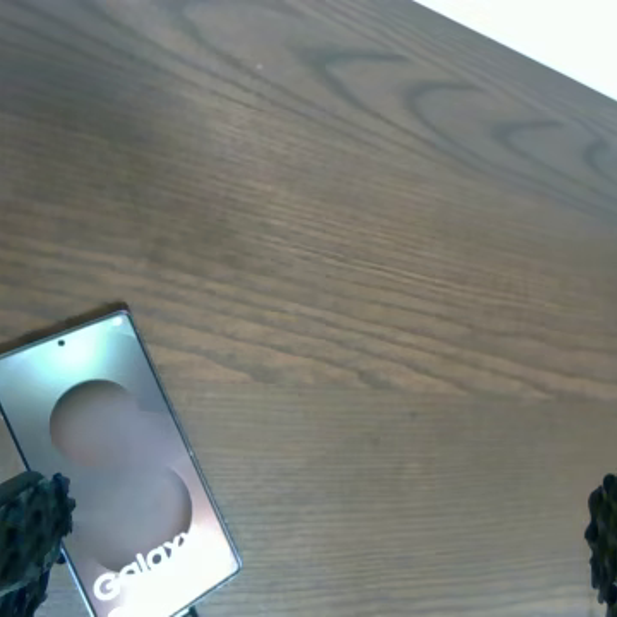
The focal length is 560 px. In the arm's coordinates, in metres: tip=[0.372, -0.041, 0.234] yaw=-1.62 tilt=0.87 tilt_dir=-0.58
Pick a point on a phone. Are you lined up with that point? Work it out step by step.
Phone: pixel (112, 455)
Going straight down, the gripper lands at: (96, 475)
Offset right in the image ≈ 0.006 m
Offset up in the image ≈ 0.010 m
Image right, in the arm's axes = (cos(yaw), sin(yaw)) = (cos(-1.62), sin(-1.62)) = (-0.049, -0.999)
Image up, in the arm's axes = (-sin(yaw), cos(yaw)) = (0.999, -0.049)
Move = offset right · image right + offset up · image up = 0.006 · (-0.049, -0.999) + 0.010 · (0.999, -0.049) = (0.010, -0.006) m
Goal = tip + move = (0.372, -0.041) + (0.010, -0.006) = (0.382, -0.047) m
Distance to move = √(0.010² + (-0.006)²) = 0.012 m
Lined up (within 0.02 m)? 0.012 < 0.02, so yes
